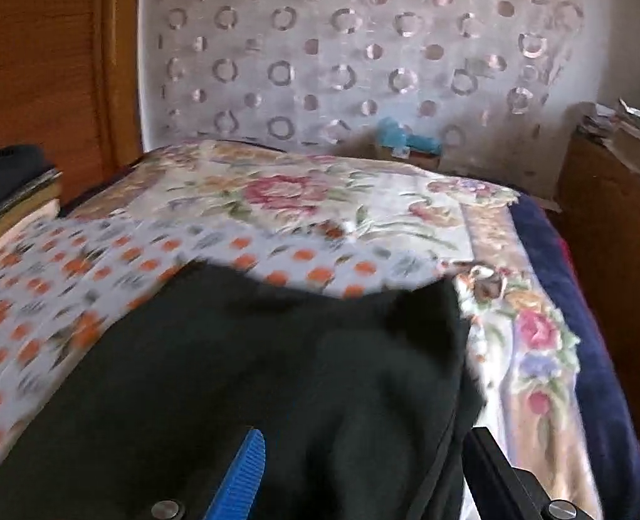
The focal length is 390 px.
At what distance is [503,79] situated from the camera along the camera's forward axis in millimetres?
1624

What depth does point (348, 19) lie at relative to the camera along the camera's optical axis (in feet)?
5.416

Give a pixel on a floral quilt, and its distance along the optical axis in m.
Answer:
[304, 203], 1.064 m

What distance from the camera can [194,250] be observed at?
0.389 m

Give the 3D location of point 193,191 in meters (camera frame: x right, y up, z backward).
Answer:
(-0.373, 0.213, -1.115)

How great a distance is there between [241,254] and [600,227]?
1.592m

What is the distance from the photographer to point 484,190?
1240 mm

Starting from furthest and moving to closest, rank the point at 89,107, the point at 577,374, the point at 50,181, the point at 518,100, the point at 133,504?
1. the point at 518,100
2. the point at 89,107
3. the point at 577,374
4. the point at 50,181
5. the point at 133,504

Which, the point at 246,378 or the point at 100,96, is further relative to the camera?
the point at 100,96

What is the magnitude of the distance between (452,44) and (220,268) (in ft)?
5.941

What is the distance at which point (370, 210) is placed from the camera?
105.0 cm

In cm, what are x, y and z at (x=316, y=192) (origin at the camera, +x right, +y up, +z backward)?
(-1.1, 19.7, -113.6)

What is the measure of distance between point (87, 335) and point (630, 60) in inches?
92.68

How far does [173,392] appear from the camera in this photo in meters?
0.199

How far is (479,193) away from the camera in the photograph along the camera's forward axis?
121.8 centimetres

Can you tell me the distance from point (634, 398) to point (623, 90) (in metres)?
1.571

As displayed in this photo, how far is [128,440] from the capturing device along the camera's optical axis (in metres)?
0.172

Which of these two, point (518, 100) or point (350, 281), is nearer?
point (350, 281)
